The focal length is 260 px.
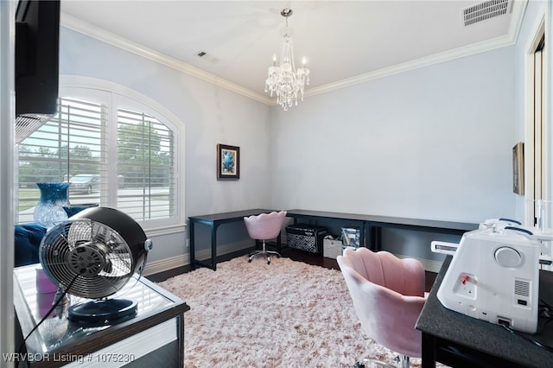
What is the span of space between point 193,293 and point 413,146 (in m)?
3.28

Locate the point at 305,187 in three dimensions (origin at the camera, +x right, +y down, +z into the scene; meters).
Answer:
(0.51, 0.05, 4.55)

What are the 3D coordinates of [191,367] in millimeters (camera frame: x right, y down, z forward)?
(-546, 1177, 1653)

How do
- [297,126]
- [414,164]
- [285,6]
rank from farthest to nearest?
1. [297,126]
2. [414,164]
3. [285,6]

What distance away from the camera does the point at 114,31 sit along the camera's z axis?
8.99ft

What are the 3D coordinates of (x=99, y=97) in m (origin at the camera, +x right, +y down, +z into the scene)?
(-1.88, -0.93, 2.75)

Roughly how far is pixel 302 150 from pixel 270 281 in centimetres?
238

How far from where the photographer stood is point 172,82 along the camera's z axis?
3402mm

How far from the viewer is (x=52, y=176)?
2428 mm

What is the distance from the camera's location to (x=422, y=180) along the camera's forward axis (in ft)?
11.2

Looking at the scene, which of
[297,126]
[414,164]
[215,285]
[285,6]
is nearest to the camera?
[285,6]

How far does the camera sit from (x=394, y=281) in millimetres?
1646

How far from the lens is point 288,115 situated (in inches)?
187

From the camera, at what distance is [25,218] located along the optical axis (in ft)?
7.47

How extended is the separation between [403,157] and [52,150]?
4.04m

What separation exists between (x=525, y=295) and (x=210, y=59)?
3.60 meters

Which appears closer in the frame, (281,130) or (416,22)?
(416,22)

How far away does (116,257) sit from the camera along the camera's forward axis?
81cm

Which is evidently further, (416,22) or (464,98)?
(464,98)

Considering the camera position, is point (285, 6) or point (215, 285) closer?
point (285, 6)

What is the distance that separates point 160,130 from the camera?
10.8 feet

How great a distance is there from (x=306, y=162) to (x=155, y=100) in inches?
98.8

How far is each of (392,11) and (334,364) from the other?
295cm
